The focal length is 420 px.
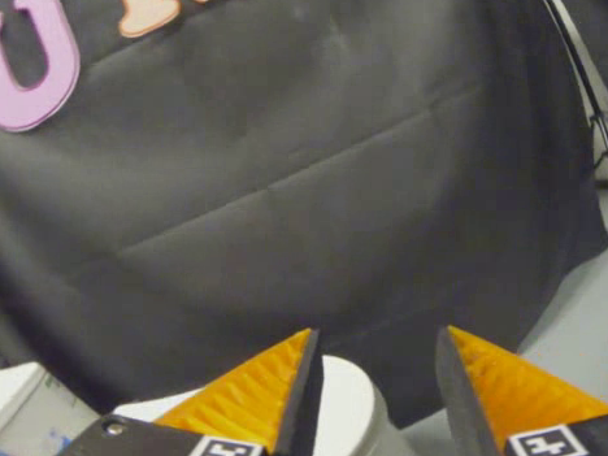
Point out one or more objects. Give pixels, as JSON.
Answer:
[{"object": "thin black stand", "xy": [595, 121]}]

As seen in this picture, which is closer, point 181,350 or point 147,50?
point 147,50

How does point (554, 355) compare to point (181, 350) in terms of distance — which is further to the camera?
point (181, 350)

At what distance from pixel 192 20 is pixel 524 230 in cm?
80.5

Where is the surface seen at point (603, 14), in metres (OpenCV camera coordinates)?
(0.631, -0.499, 0.606)

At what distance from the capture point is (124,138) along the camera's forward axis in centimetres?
67.9

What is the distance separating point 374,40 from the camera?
66.5 cm

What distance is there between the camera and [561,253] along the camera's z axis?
2.743 feet

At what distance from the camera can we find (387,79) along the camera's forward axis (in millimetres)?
678

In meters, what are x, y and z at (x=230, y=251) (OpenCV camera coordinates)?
(-0.130, 0.050, 0.736)

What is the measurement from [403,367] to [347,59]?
703 millimetres

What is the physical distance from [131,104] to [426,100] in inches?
20.85

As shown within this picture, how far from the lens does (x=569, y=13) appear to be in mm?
676

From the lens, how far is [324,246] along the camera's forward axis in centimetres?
74.4

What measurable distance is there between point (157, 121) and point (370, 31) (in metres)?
0.422

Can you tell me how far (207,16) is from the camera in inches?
24.91

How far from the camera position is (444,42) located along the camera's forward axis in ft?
2.146
